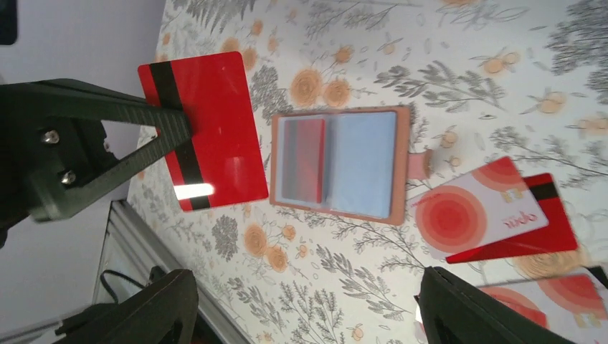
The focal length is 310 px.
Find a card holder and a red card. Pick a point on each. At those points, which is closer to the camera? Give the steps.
Card holder: at (338, 168), depth: about 30.0 cm
Red card: at (197, 85), depth: about 16.0 cm
Comparison: 16.0 < 30.0
Closer: red card
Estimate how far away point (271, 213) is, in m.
0.37
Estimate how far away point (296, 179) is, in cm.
33.0
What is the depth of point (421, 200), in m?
0.26
